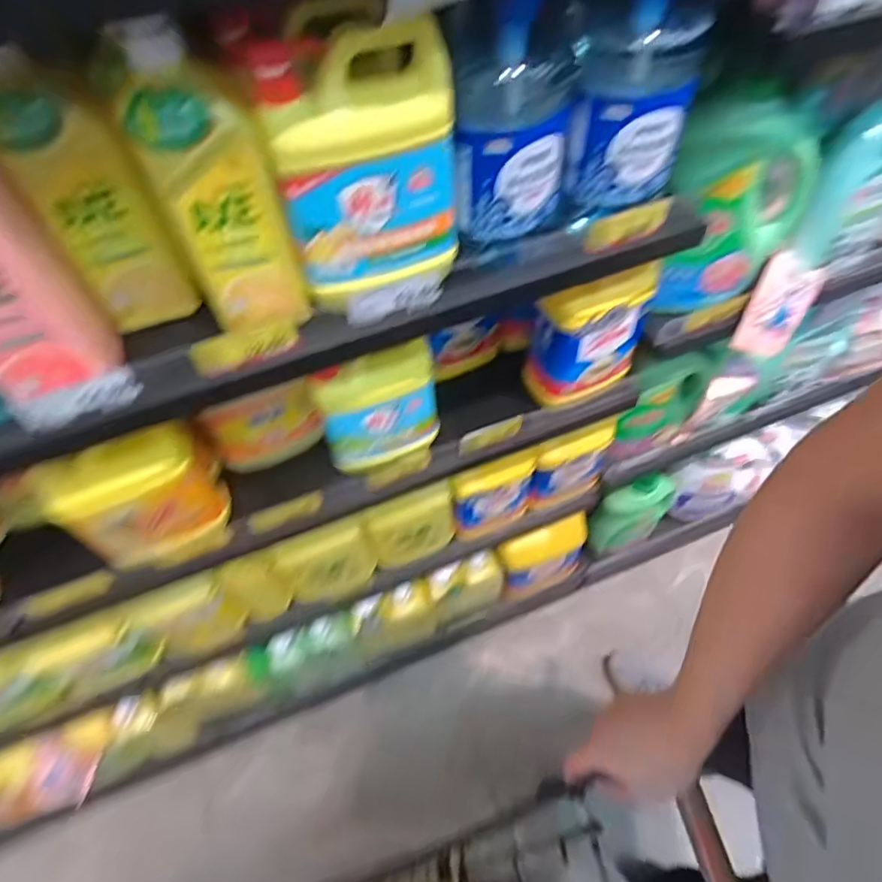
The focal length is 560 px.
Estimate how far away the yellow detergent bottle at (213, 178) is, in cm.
45.8
